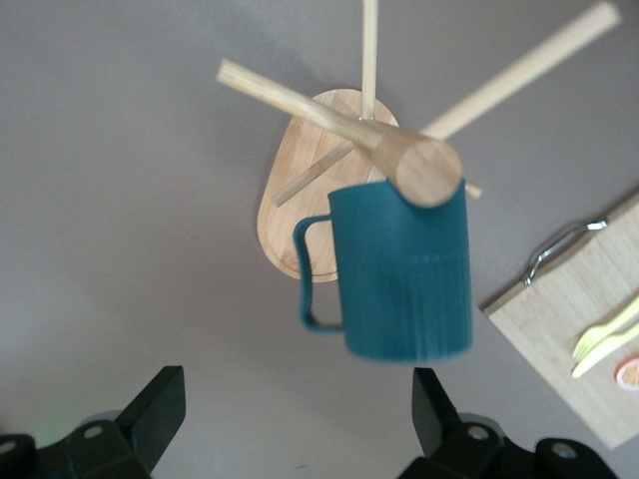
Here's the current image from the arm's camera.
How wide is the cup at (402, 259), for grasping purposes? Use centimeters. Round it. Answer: about 9 cm
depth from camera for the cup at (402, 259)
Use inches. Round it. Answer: about 8 in
